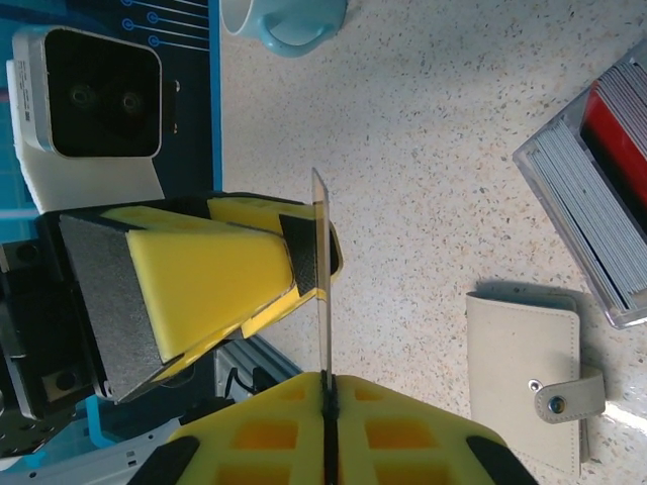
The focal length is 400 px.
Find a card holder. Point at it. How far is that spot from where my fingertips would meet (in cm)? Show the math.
Where the fingertips would meet: pixel (330, 393), depth ≈ 9.3 cm
Card holder: pixel (533, 373), depth ≈ 24.9 cm
Forward = object depth - fingertip depth = 24.9 - 9.3 = 15.6 cm
Right of the fingertips ≈ 13.1 cm
Down from the fingertips ≈ 4.6 cm
Straight-line distance = √(forward² + right² + down²) = √(15.6² + 13.1² + 4.6²) = 20.9 cm
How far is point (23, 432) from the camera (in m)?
0.215
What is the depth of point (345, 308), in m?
0.437
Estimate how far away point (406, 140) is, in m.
0.342
